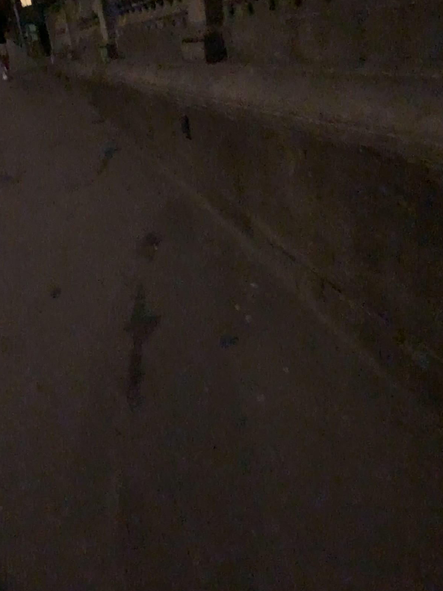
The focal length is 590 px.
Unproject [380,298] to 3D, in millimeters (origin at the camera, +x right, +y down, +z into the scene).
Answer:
(508, 9, 1911)

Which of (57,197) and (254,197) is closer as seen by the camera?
(254,197)

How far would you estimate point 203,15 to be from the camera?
3.22 metres

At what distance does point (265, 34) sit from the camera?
8.64ft

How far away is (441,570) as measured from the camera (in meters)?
1.40

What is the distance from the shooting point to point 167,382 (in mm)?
2144

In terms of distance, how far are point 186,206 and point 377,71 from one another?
78.5 inches

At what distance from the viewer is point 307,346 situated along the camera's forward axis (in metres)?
2.22

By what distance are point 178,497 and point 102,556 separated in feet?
0.83

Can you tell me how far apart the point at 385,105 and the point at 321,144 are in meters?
0.36

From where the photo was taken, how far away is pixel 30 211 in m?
4.05

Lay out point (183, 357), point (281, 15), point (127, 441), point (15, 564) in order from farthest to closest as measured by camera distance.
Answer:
point (281, 15), point (183, 357), point (127, 441), point (15, 564)

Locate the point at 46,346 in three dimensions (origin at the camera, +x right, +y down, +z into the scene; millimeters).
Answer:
(-724, 209, 2469)

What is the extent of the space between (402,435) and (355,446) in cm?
14

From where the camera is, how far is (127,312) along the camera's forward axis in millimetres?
2629

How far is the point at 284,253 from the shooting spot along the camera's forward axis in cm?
257

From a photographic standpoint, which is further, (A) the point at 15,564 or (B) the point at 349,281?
(B) the point at 349,281

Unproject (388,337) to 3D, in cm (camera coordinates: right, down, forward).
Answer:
(54, 14, 193)

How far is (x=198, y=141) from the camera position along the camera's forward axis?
132 inches

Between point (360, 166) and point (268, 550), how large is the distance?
3.64ft

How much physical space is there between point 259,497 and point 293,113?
1322mm

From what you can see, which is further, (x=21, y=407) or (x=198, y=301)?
(x=198, y=301)

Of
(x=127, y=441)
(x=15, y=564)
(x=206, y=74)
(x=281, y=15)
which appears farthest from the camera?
(x=206, y=74)
